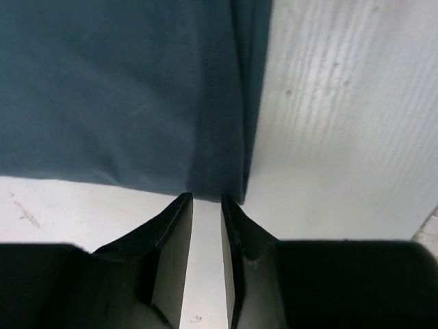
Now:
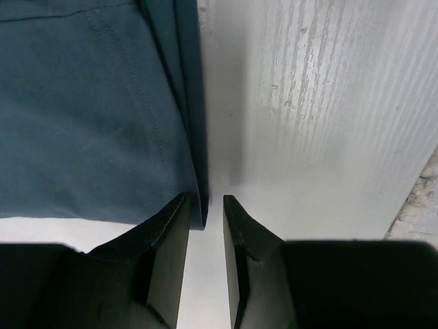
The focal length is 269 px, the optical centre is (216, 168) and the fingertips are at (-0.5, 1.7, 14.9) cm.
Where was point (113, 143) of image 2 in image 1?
[166, 109]
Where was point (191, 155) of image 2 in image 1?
[243, 128]
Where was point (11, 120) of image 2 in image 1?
[67, 76]
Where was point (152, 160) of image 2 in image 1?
[202, 129]
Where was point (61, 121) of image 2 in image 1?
[117, 83]
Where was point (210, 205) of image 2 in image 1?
[248, 185]
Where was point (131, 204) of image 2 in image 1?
[171, 175]
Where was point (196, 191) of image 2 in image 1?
[239, 168]
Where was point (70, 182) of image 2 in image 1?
[114, 146]
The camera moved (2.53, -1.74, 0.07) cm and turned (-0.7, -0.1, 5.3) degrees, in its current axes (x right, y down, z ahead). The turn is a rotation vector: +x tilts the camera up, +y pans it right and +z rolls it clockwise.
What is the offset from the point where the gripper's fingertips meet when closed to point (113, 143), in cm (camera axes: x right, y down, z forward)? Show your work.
Match in image 1: (166, 109)
Lens distortion: small
Corrected for the turn = (166, 109) rotated by (0.7, 0.1, -5.3) degrees = (161, 110)
Parallax in x = 161 - 113 = 48 px
Pixels from centre = 161 - 216 = -55 px
Depth = (focal length * move right - pixels from centre * move ahead) / parallax = (269 * 2.53 - (-55) * 0.07) / 48 = (680.57 - (-3.85)) / 48 = 684.42 / 48 = 14.3 cm
Right of the camera = (x - centre x) * depth / focal length = (113 - 216) * 14.3 / 269 = -5.5 cm
Down from the camera = (y - centre y) * depth / focal length = (143 - 168) * 14.3 / 269 = -1.3 cm
From the fingertips = (right, down, depth) - fingertips = (-5.5, -1.3, 14.3) - (-0.5, 1.7, 14.9) = (-5.0, -3.0, -0.6) cm
Would the fingertips close on that exact spot? no
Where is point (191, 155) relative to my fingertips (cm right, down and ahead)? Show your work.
Match in image 1: (243, 128)
Lens distortion: small
Corrected for the turn = (243, 128) rotated by (0.7, 0.1, -5.3) degrees = (240, 122)
Parallax in x = 240 - 191 = 49 px
Pixels from centre = 240 - 216 = 24 px
Depth = (focal length * move right - pixels from centre * move ahead) / parallax = (269 * 2.53 - 24 * 0.07) / 49 = (680.57 - 1.68) / 49 = 678.89 / 49 = 13.9 cm
Right of the camera = (x - centre x) * depth / focal length = (191 - 216) * 13.9 / 269 = -1.3 cm
Down from the camera = (y - centre y) * depth / focal length = (155 - 168) * 13.9 / 269 = -0.7 cm
From the fingertips = (right, down, depth) - fingertips = (-1.3, -0.7, 13.9) - (-0.5, 1.7, 14.9) = (-0.8, -2.4, -1.0) cm
Would the fingertips close on that exact spot? no
